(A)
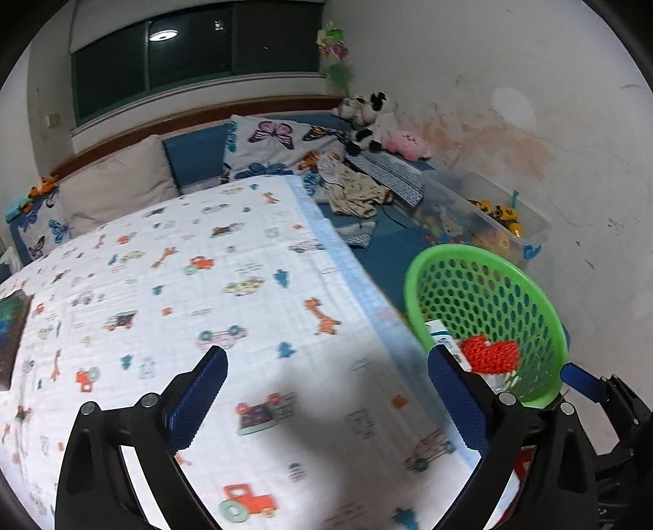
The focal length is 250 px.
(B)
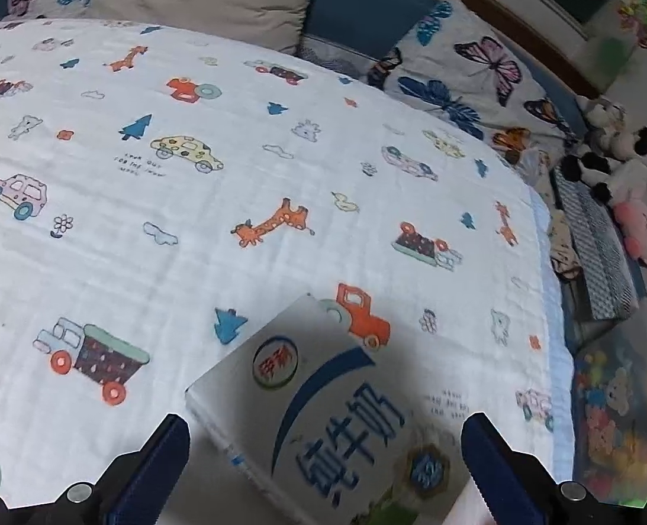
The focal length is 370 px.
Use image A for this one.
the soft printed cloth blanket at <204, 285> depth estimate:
285 millimeters.
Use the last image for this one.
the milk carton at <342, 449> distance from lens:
116 millimeters.
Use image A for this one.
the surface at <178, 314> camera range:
251 millimeters.
